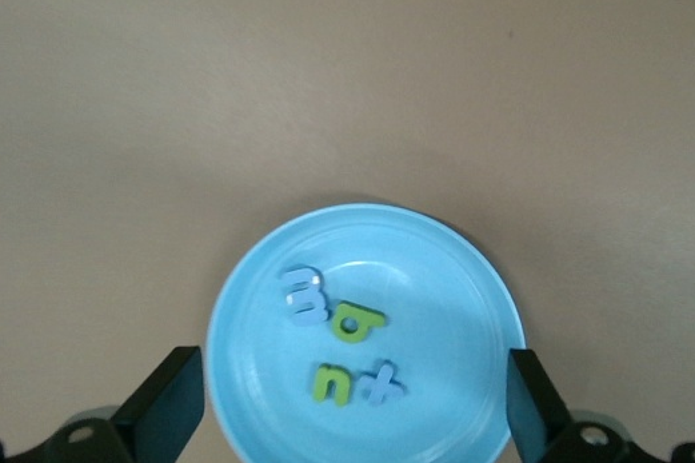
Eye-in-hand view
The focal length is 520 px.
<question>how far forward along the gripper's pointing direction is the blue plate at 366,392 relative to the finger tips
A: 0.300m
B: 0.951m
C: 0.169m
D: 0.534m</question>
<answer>C</answer>
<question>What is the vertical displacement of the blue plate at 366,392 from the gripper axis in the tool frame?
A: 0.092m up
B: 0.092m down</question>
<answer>B</answer>
